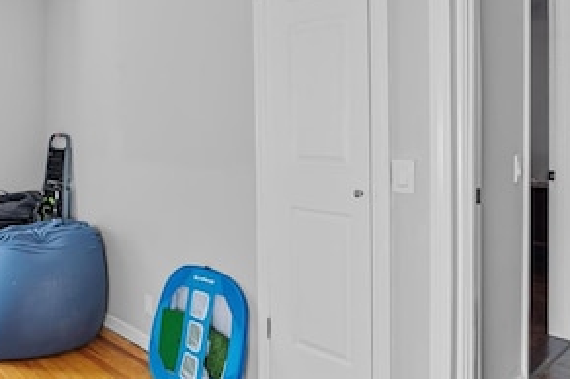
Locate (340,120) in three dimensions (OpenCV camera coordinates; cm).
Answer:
(19, -26, 224)

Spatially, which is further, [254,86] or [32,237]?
[32,237]

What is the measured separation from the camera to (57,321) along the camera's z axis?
3.13m

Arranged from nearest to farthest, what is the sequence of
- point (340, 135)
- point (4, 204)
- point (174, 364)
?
point (340, 135) < point (174, 364) < point (4, 204)

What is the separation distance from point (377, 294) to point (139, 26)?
192 centimetres

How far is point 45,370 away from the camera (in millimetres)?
2992

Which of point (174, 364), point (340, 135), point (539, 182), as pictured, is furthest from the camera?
point (539, 182)

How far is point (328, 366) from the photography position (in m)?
2.40

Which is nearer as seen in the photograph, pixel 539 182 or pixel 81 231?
pixel 81 231

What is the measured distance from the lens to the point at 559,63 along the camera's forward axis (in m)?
3.64

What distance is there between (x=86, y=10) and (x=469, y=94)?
2523mm

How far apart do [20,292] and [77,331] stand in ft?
1.39

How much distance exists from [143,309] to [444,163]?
2009mm

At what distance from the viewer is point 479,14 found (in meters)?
2.23

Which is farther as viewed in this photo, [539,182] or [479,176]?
[539,182]

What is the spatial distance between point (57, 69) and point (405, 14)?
2.72 meters

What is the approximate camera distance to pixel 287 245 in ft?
8.13

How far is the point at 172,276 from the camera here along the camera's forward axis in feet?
9.70

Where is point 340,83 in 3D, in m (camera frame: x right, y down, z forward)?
(0.19, -0.40, 2.22)

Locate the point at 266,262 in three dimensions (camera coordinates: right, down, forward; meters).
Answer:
(-0.09, 0.31, 2.57)

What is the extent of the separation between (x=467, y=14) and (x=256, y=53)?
2.81 feet

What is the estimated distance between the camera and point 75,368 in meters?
3.04

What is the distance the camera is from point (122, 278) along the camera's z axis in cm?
346
